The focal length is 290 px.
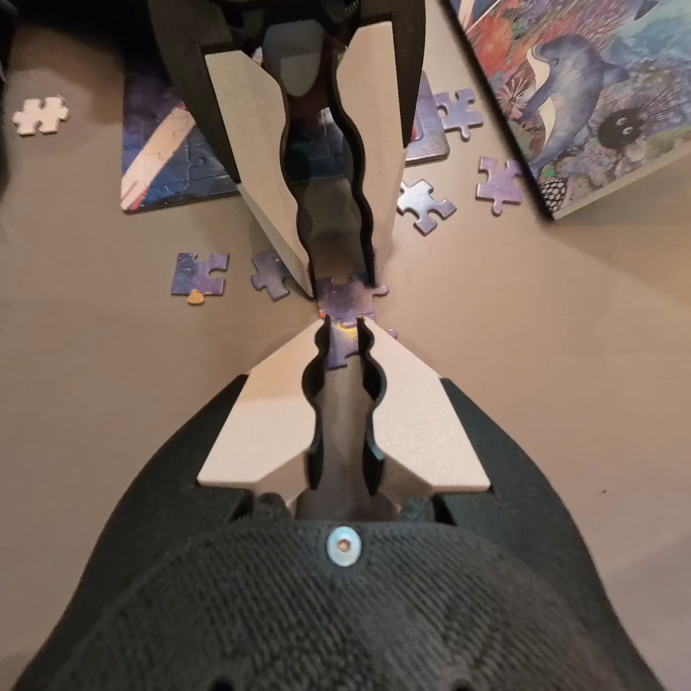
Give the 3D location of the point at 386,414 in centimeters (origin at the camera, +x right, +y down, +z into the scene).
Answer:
(1.1, 1.9, 8.1)

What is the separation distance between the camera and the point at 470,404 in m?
0.084

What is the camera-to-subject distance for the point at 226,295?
0.171 meters

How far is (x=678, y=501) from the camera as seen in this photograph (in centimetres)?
13.5

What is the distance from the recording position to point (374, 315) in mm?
164

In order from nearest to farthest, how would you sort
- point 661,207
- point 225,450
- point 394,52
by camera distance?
1. point 225,450
2. point 394,52
3. point 661,207

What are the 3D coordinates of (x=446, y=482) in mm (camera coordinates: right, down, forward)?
(22, 30, 64)

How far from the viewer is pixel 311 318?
0.544ft

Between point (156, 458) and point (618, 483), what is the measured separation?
19.2 cm

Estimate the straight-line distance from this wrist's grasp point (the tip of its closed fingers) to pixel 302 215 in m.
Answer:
0.078

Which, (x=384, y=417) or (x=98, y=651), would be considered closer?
(x=98, y=651)

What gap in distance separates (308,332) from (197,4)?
0.117m

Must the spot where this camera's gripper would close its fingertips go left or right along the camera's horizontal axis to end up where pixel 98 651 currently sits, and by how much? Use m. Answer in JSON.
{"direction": "left", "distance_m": 0.033}

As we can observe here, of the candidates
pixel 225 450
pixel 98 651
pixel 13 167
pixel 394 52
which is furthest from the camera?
pixel 13 167

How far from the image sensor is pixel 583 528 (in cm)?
13.4

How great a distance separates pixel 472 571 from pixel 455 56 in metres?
0.296

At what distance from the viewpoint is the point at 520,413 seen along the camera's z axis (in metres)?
0.148

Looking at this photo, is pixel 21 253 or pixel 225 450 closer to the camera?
pixel 225 450

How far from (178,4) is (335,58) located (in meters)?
0.054

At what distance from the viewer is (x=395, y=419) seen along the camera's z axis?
3.12 inches

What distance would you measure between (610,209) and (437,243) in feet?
0.345

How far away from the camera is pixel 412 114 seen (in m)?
0.123

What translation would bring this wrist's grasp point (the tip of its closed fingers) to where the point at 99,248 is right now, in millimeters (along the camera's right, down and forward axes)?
(-154, -47, 29)

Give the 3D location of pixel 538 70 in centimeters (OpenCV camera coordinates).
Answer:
(11.5, -16.3, 17.2)

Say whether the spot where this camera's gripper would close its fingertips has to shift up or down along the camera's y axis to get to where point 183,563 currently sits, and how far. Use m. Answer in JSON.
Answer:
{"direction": "down", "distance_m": 0.050}

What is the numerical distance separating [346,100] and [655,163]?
0.498 ft

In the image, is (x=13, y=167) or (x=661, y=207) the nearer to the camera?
(x=661, y=207)
